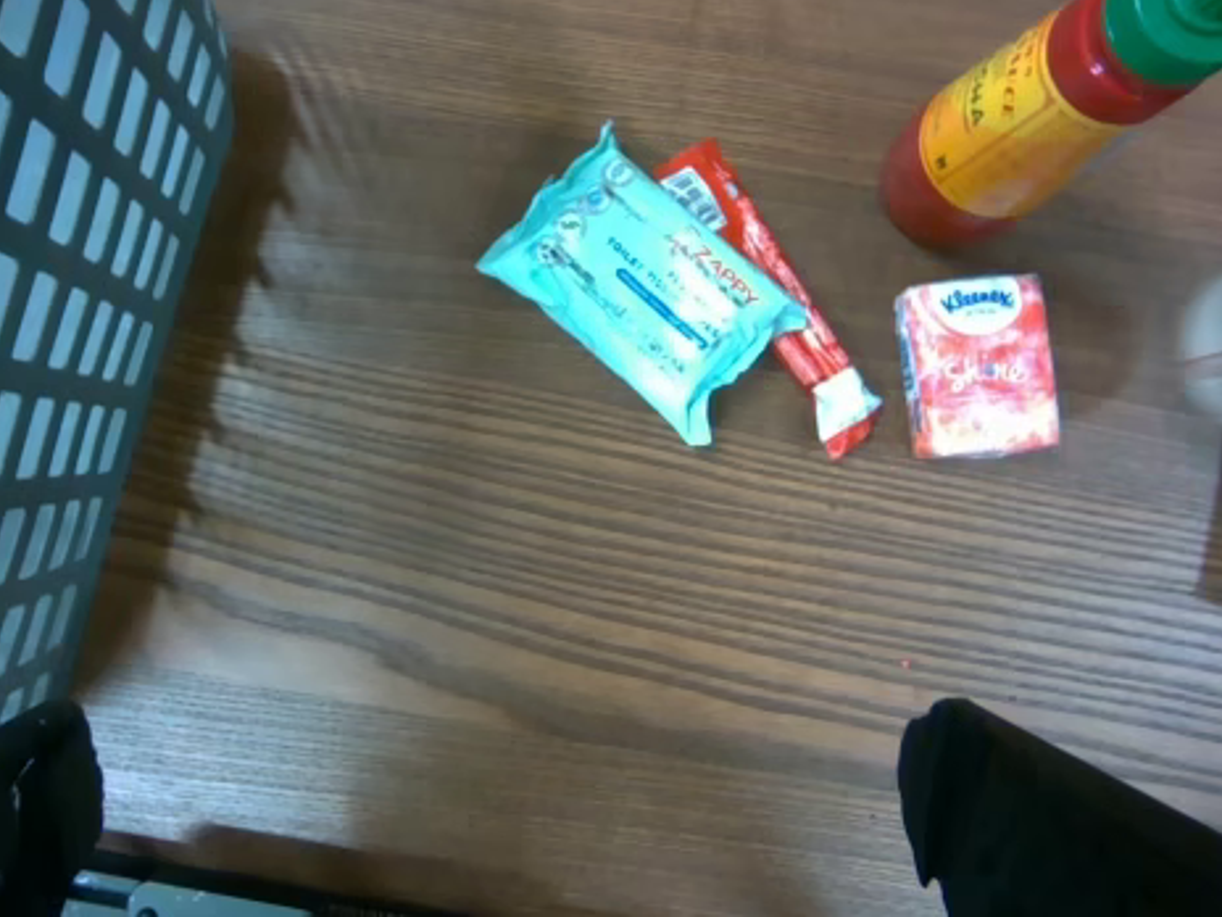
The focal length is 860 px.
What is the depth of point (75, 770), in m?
0.092
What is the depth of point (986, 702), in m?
0.377
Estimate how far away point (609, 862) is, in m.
0.377
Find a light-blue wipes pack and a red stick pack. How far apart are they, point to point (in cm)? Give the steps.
Light-blue wipes pack: at (607, 256), depth ≈ 35.9 cm
Red stick pack: at (701, 177), depth ≈ 38.2 cm
Difference in the image plane ≈ 6.1 cm
Depth difference = 38.2 - 35.9 = 2.3 cm
Straight-line distance = sqrt(difference in the image plane^2 + depth difference^2) = sqrt(6.1^2 + 2.3^2) = 6.5 cm
